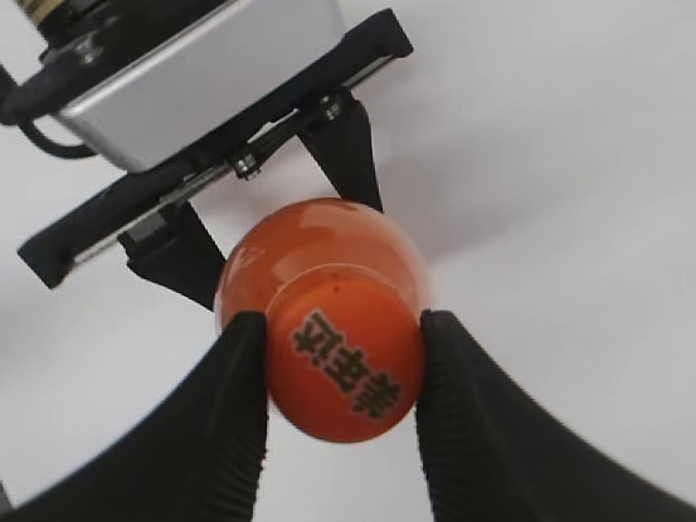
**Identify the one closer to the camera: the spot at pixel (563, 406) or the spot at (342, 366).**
the spot at (342, 366)

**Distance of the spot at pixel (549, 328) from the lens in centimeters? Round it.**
roughly 34 cm

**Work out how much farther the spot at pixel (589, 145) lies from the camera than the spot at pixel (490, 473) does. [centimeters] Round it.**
roughly 27 cm

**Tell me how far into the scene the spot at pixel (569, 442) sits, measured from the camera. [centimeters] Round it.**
roughly 8 cm

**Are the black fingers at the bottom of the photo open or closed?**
Partly open, around something

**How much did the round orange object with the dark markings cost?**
I can't tell its price from the photo.

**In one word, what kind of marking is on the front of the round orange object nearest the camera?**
Writing

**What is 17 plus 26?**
It is 43

